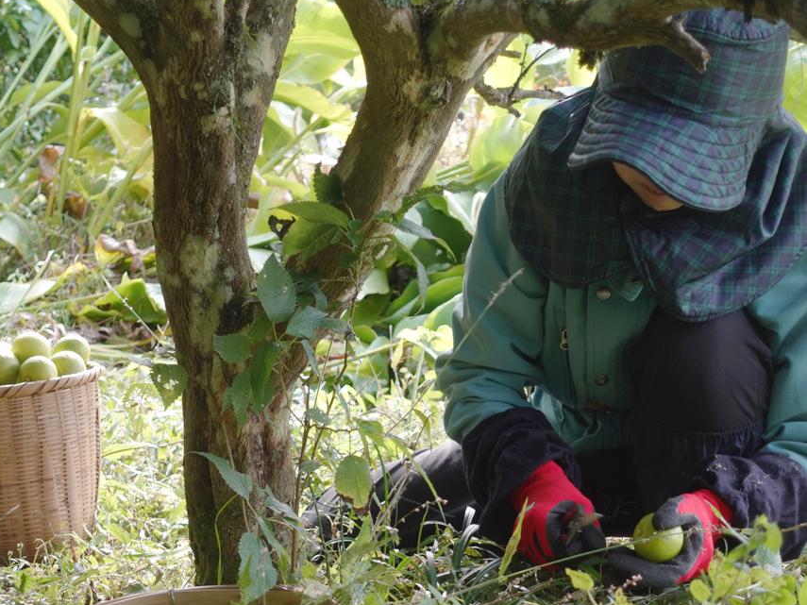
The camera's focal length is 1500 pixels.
Operator: What's the depth to the red glove seen at 694,541 in metres?
Robot: 1.68
Operator: Estimate how far from the lens the woven bamboo basket seen at 6,462 is. Give it in metres.
Robot: 2.16
Operator: the black pants further from lens than the surface at 406,155
Write 1 for yes and 0 for no.
Robot: 1
Operator: whats closer to the camera the surface at 56,519 or the plaid bucket hat
Robot: plaid bucket hat
